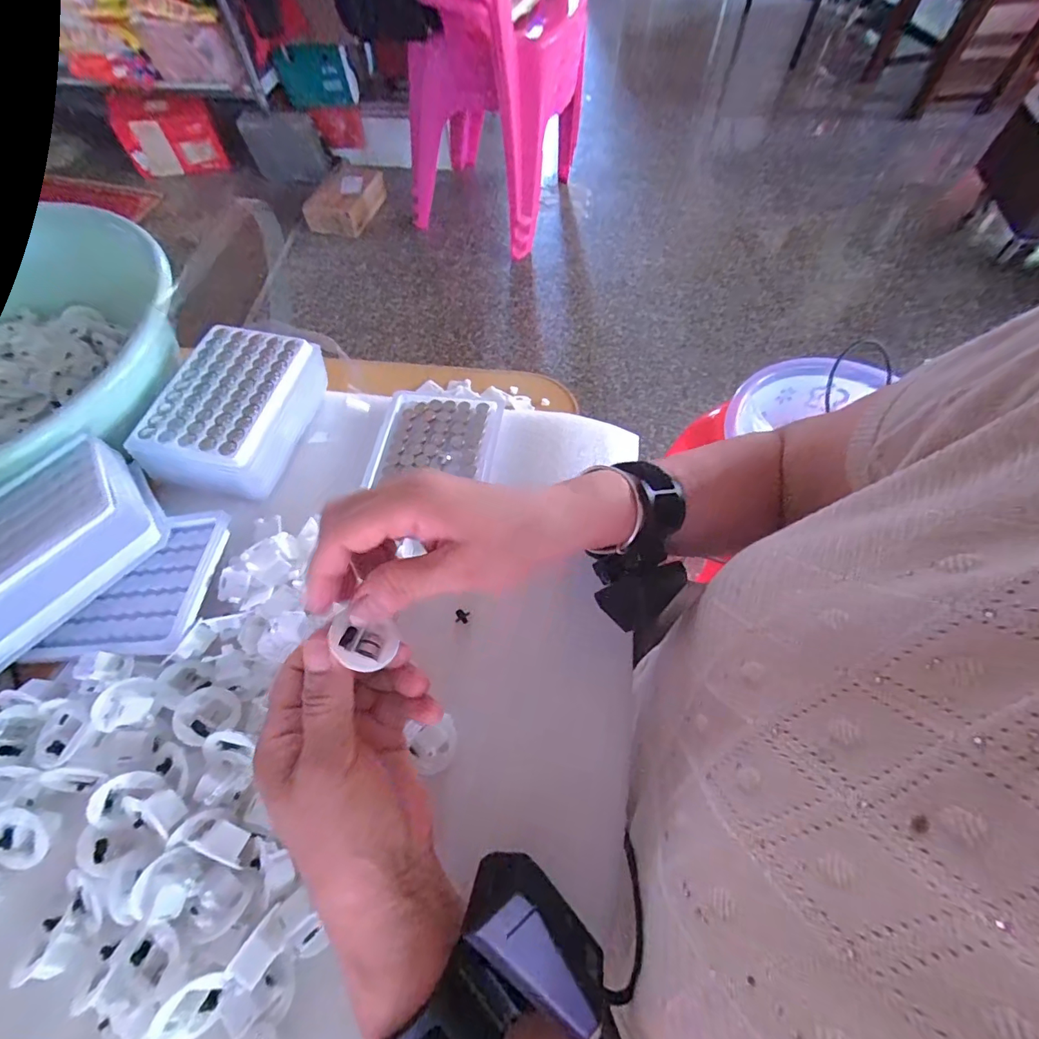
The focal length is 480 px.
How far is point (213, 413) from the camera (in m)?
0.353
